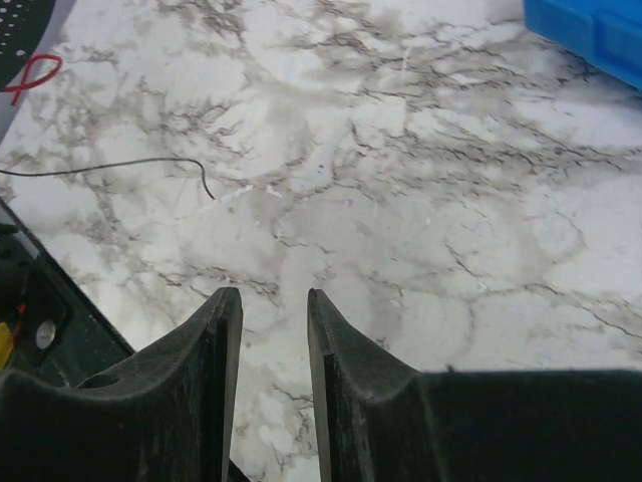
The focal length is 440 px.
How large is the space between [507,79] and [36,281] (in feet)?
1.569

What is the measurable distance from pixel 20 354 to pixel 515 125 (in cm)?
49.7

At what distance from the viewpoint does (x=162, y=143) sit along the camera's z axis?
0.415m

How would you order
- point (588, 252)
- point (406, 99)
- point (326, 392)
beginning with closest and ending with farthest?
point (326, 392) < point (588, 252) < point (406, 99)

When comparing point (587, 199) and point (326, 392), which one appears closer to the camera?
point (326, 392)

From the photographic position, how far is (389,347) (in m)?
0.265

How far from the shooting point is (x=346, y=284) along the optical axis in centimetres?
28.8

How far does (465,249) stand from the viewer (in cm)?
26.0

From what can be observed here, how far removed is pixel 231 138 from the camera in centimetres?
37.3

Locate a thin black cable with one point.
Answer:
(69, 172)

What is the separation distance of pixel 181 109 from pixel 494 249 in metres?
0.313

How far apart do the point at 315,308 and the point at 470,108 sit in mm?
212

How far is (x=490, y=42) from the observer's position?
0.940 feet

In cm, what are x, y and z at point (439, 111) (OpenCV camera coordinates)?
(7.7, -8.4, 29.0)

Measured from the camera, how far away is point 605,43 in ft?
0.711

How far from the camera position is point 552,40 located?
244 mm

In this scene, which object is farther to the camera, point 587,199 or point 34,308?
point 34,308

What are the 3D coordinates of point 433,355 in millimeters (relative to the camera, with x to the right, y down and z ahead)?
(64, 65, 252)
